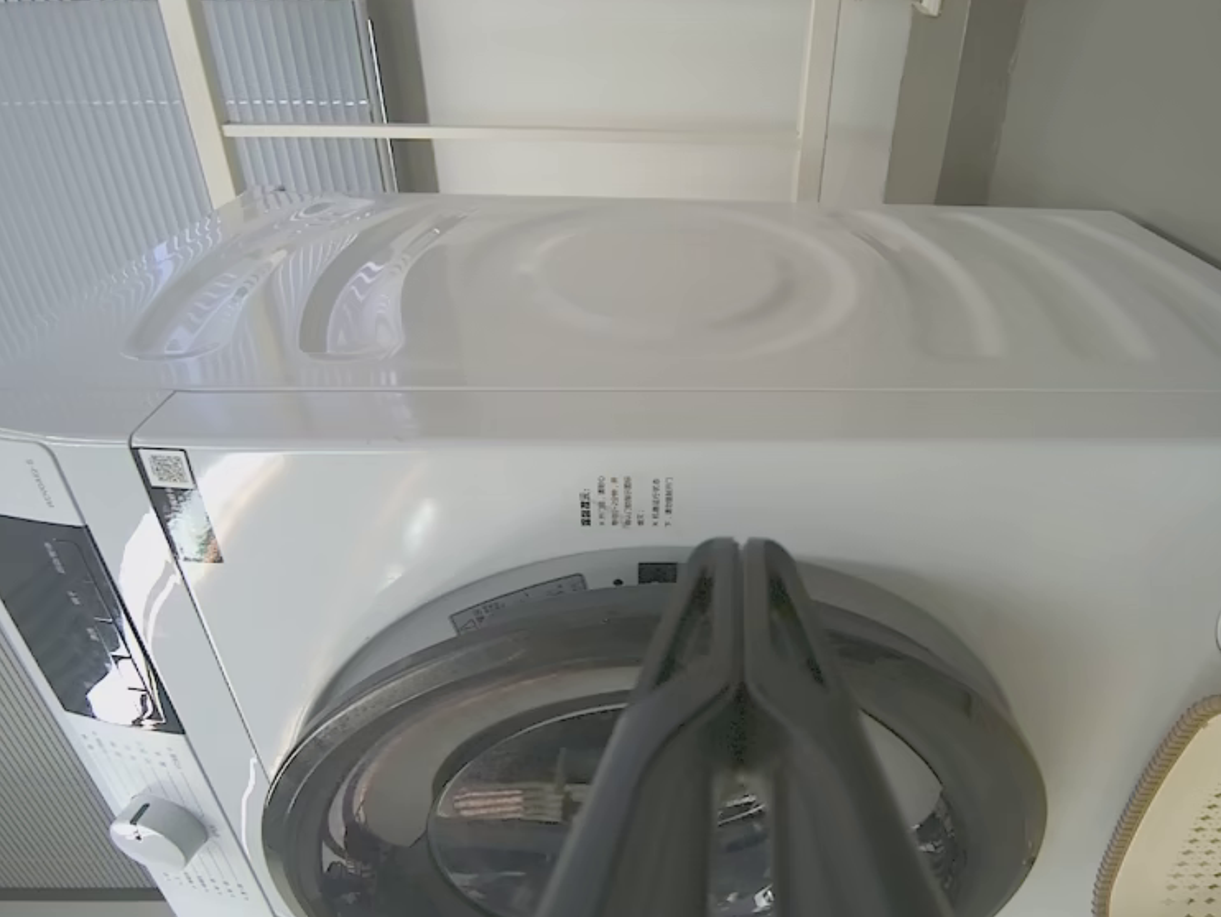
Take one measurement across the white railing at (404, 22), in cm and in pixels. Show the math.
Physical size ≈ 81.6 cm
Edge pixels: (163, 22), (838, 22)
Size in the image = 838 - 163 = 675 px
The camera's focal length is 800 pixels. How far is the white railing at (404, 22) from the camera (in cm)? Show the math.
Depth = focal length × physical size / size in the image = 800 × 81.6 / 675 = 96.7 cm
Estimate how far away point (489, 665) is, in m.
0.368
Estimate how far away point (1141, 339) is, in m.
0.463
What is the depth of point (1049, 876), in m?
0.564
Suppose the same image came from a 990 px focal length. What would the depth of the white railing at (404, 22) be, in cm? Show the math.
Depth = focal length × physical size / size in the image = 990 × 81.6 / 675 = 119.7 cm
